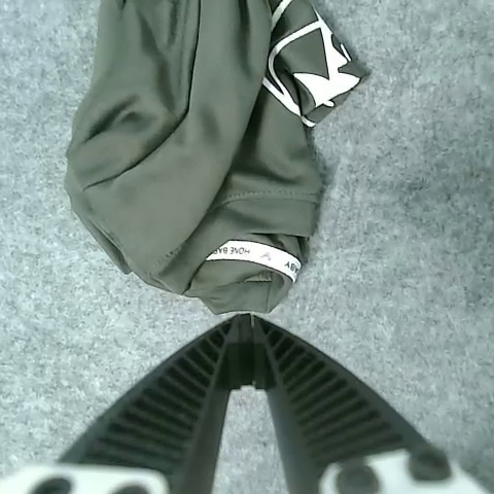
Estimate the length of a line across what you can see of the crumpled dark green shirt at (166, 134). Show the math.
Actual size ~ 12.2 cm
Endpoints: (77, 114), (319, 170)
Apparent size = sqrt((319 - 77)**2 + (170 - 114)**2) = 248 px
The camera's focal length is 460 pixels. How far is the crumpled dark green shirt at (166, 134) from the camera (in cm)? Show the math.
Distance = focal length * actual size / apparent size = 460 * 12.2 / 248 = 22.6 cm
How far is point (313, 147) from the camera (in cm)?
24.7
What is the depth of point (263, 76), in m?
0.212
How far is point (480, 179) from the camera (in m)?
0.238
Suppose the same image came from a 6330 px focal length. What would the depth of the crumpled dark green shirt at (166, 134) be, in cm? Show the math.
Distance = focal length * actual size / apparent size = 6330 * 12.2 / 248 = 311.4 cm
